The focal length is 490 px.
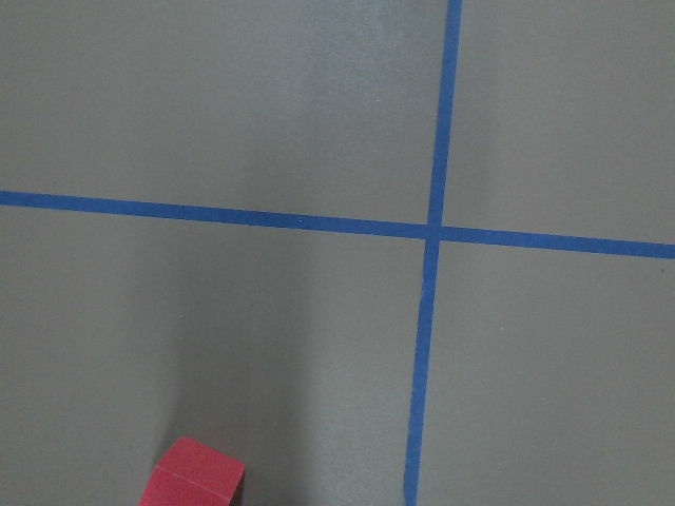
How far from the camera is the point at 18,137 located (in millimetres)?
340

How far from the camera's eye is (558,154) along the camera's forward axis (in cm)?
34.0

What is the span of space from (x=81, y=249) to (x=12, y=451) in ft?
0.496

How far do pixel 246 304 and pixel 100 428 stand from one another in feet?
0.442

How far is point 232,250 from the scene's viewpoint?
34.1 cm

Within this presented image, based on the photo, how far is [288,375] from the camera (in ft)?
1.118

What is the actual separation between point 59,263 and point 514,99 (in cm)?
33.8

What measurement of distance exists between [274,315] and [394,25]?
8.65 inches

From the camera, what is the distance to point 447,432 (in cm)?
34.1

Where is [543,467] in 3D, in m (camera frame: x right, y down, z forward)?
(0.145, 0.152, 0.341)

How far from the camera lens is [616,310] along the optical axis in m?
0.341

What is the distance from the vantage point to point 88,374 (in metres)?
0.340

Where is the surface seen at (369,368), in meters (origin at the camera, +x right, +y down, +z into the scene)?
(0.022, 0.082, 0.341)

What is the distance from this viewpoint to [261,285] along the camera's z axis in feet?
1.117

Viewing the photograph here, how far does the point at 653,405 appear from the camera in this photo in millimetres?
341

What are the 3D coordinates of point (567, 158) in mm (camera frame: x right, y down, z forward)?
(161, -65, 340)

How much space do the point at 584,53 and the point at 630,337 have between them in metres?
0.202

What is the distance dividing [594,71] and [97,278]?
0.377 metres
